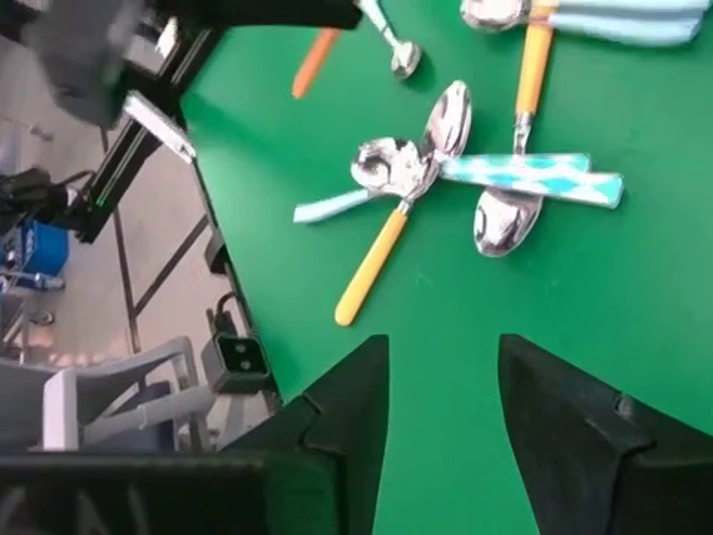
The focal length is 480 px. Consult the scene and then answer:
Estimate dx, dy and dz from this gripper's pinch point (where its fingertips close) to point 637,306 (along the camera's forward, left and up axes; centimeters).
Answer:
(12.7, -12.5, -0.1)

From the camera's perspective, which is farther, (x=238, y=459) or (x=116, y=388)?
(x=116, y=388)

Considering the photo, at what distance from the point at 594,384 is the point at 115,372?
4.341 feet

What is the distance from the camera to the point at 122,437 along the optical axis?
110.9 cm

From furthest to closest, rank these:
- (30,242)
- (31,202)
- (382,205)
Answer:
(30,242) → (31,202) → (382,205)

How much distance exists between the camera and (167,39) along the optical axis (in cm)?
73.1

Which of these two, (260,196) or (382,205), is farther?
(260,196)

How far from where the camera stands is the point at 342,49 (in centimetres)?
45.1

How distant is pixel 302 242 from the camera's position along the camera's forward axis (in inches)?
16.86

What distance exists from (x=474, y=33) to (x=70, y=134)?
416.9 cm

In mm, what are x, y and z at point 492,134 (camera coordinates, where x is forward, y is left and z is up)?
(317, -92, 89)

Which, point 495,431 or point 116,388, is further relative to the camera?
point 116,388

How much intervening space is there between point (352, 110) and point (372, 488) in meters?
0.382

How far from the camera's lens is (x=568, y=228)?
26.9 centimetres

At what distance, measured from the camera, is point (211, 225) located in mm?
545

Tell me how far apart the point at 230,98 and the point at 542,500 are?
1.901ft

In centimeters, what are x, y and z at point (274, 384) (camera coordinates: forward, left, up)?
(41.4, 6.9, -9.9)

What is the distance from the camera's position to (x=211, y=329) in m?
0.439

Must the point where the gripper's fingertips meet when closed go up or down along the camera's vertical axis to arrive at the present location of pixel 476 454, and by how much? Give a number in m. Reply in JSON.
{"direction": "down", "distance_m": 0.091}

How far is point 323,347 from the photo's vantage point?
38.3cm

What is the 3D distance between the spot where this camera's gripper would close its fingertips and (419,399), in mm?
217

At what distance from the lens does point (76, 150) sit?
11.852ft

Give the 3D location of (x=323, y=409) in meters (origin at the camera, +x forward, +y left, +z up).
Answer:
(0.070, 0.005, -0.020)

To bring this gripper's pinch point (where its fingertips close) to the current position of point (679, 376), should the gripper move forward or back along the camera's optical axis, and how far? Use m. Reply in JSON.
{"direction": "forward", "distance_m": 0.108}

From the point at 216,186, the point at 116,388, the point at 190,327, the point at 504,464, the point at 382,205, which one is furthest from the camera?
the point at 190,327

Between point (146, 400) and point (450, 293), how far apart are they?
109.8 cm

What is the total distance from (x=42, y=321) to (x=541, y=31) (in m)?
3.930
